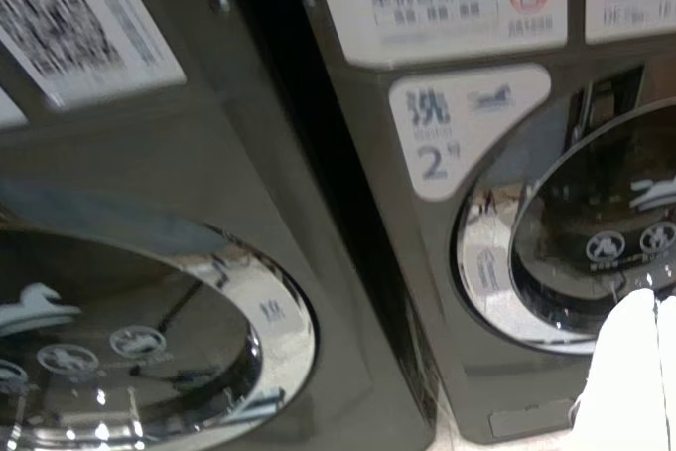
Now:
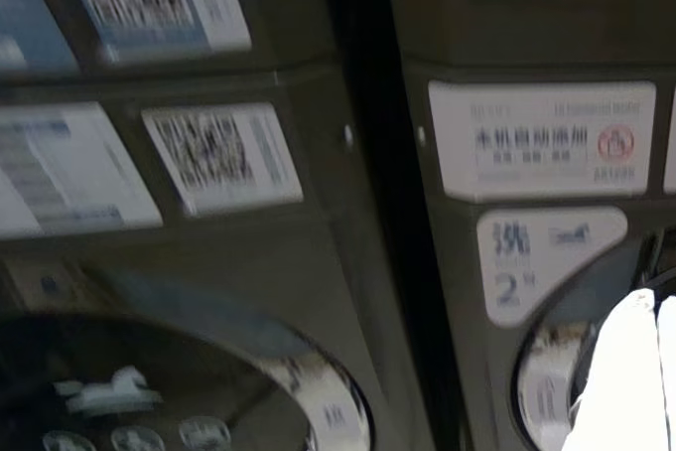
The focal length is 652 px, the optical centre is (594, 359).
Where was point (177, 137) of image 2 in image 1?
[14, 17]
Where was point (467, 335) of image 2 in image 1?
[396, 214]
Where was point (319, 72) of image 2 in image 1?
out of view
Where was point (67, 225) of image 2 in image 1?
out of view
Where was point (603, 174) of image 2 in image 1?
[518, 27]
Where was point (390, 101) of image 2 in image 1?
out of view
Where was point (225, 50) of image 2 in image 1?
out of view
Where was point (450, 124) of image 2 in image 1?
out of view
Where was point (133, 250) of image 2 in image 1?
[1, 155]
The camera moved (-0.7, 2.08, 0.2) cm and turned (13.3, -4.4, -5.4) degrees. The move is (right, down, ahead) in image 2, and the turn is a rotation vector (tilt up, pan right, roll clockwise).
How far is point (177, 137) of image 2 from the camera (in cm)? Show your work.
Match in image 1: (14, 17)
Lens distortion: small
Without the rotation = (14, 17) rotated by (-13.3, 4.4, 5.4) degrees = (167, 163)
Disparity in y = 163 - 137 = 26 px
Pixels from centre = 163 - 359 = -196 px
Depth = (focal length · move down - pixels from centre · move ahead) / disparity = (652 · 2.08 - (-196) · 0.2) / 26 = (1356.16 - (-39.2)) / 26 = 1395.36 / 26 = 53.7 cm
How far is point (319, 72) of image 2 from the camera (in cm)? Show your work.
Match in image 1: out of view, so can't triangulate
Depth ≈ 52.9 cm
